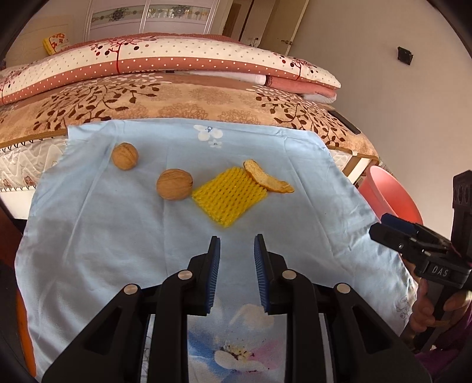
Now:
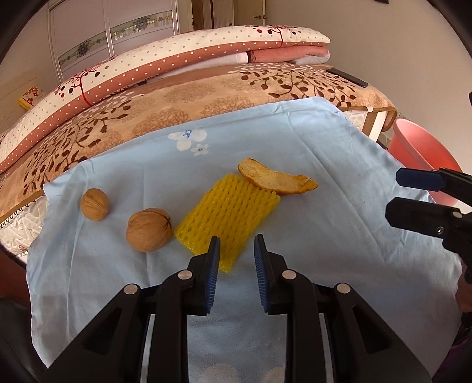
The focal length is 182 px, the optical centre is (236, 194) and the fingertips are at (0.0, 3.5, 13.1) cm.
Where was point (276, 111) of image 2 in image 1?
[276, 134]
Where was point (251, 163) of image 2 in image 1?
[253, 164]
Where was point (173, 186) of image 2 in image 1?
[192, 163]
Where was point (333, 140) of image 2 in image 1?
[314, 167]
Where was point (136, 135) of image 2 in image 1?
[161, 115]
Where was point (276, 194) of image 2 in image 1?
[266, 190]
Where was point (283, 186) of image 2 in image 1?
[270, 185]
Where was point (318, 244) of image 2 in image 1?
[287, 228]
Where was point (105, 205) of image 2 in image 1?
[136, 159]
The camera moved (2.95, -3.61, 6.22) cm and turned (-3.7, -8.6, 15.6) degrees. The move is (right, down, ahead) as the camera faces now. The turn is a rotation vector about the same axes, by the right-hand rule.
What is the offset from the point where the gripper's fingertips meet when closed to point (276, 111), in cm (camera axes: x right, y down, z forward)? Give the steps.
Same point in image 1: (276, 134)
Lens distortion: too large to triangulate
Depth by eye: about 25.6 cm
Right of the camera: about 6.2 cm
Down from the camera: about -12.8 cm
From the fingertips = (right, down, depth) - fingertips = (6.2, -12.8, 25.6) - (0.0, 3.5, 13.1) = (6.2, -16.3, 12.5) cm
Would closing now pinch that exact spot? no
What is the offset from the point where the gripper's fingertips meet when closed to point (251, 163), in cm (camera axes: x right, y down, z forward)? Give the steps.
Same point in image 1: (253, 164)
Lens distortion: small
Corrected for the turn = (253, 164) rotated by (3.7, 8.6, -15.6) degrees = (270, 144)
Disparity in x = 270 - 251 = 19 px
Pixels from centre = 270 - 236 = 34 px
Depth = (focal length * move right - pixels from centre * move ahead) / disparity = (182 * 2.95 - 34 * 6.22) / 19 = (536.9 - 211.48) / 19 = 325.42 / 19 = 17.1 cm
Right of the camera = (x - centre x) * depth / focal length = (251 - 236) * 17.1 / 182 = 1.4 cm
Down from the camera = (y - centre y) * depth / focal length = (163 - 194) * 17.1 / 182 = -2.9 cm
From the fingertips = (right, down, depth) - fingertips = (1.4, -2.9, 17.1) - (0.0, 3.5, 13.1) = (1.4, -6.4, 4.0) cm
Would closing now pinch that exact spot? no
